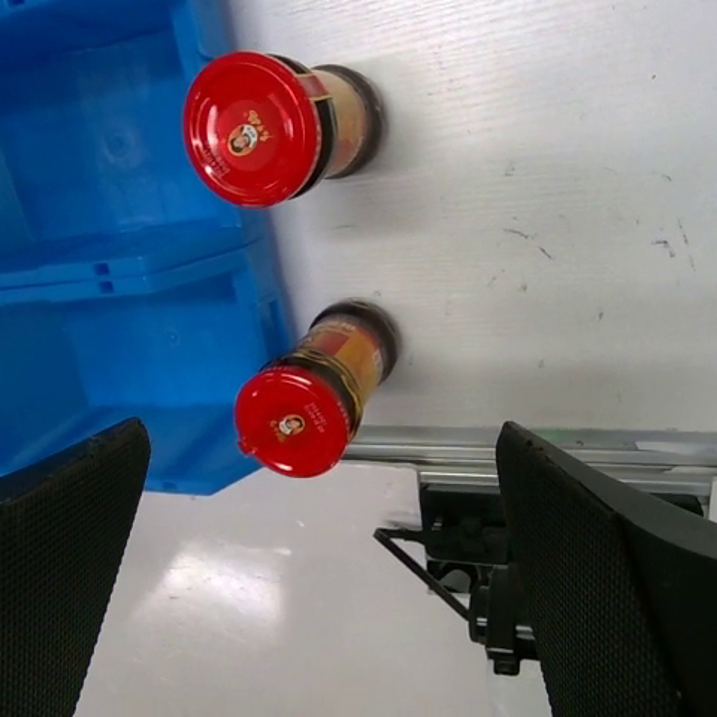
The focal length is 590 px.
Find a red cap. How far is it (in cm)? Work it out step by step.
Position in the image: (290, 414)
Endpoints: (240, 391), (342, 450)
Size in pixels = sqrt((342 - 240)**2 + (450 - 391)**2) = 118 px
Real size ~ 6.4 cm
Distance from the camera = focal length * real size / size in pixels = 590 * 6.4 / 118 = 32.0 cm
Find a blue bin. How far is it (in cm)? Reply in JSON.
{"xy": [87, 290], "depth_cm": 35.4}
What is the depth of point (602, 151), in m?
0.338
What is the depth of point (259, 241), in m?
0.392
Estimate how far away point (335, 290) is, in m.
0.426
